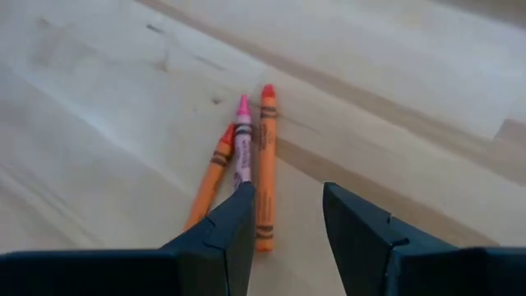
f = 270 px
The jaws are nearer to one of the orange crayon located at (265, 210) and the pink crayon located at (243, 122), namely the orange crayon.
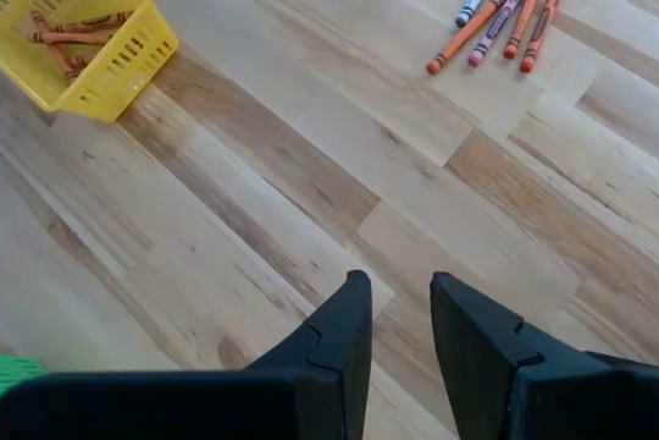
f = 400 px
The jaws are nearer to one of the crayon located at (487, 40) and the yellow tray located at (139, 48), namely the crayon.
